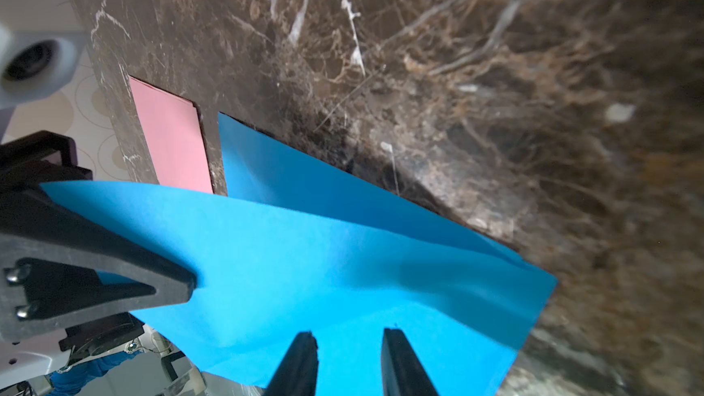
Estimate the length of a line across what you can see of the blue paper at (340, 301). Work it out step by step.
Physical size ~ 16.8 cm
Edges: (82, 181), (503, 378)
Size in pixels = sqrt((503 - 82)**2 + (378 - 181)**2) = 465 px
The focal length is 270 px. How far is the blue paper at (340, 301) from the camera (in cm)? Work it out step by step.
Distance = focal length * physical size / size in pixels = 270 * 16.8 / 465 = 9.8 cm
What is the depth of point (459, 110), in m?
0.080
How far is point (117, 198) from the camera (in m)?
0.107
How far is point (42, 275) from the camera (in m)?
0.111
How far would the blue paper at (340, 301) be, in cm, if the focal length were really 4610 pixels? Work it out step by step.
Distance = focal length * physical size / size in pixels = 4610 * 16.8 / 465 = 166.6 cm
